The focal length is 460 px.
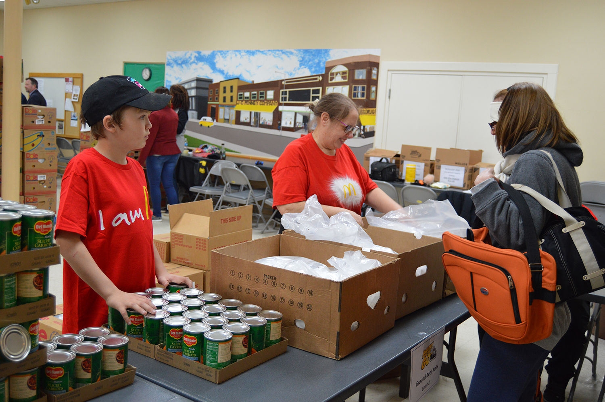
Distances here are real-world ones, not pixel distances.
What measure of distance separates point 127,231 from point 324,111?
1.16 metres

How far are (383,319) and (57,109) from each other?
10.7m

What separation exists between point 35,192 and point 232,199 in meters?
2.17

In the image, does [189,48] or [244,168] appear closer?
[244,168]

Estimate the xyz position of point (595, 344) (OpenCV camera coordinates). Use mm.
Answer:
(1822, 894, 2887)

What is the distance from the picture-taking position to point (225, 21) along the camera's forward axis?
7379 millimetres

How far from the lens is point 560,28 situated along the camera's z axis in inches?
202

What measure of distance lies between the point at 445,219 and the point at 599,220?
2.22 metres

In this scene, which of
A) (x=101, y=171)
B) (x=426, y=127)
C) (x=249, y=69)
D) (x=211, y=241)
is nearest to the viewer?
(x=101, y=171)

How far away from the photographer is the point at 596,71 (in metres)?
5.03

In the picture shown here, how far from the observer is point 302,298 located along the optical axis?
1.31 m

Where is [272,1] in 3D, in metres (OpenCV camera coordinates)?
(-0.45, -2.96, 6.88)

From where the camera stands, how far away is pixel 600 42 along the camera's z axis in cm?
498

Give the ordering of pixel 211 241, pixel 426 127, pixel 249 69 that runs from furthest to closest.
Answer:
pixel 249 69
pixel 426 127
pixel 211 241

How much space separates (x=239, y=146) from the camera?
24.4 feet

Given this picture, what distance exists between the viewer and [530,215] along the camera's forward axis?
132cm

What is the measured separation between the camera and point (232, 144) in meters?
7.52

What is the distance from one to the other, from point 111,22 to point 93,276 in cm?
885

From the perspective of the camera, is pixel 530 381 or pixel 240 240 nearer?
pixel 530 381

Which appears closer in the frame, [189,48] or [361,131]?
[361,131]

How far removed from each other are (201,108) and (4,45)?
16.3 ft

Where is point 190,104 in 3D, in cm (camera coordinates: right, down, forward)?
(-192, -165, 794)

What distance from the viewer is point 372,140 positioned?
20.9 ft
